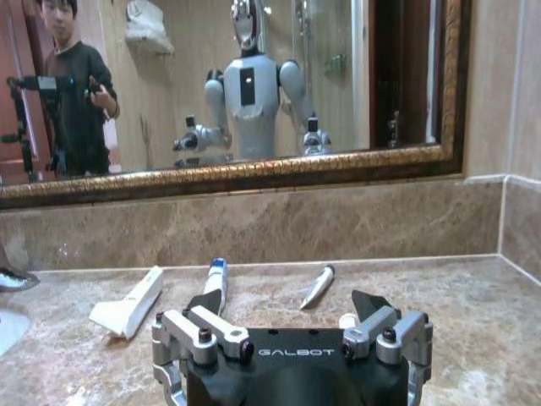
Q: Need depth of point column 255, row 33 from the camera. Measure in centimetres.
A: 134 cm.
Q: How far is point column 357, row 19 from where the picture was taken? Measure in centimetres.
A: 171 cm.
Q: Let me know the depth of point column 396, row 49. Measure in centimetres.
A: 140 cm.
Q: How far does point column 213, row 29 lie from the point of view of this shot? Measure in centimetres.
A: 258 cm.
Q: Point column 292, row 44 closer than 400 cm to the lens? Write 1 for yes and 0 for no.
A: 1
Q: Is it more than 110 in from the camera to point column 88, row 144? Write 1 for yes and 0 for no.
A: 0
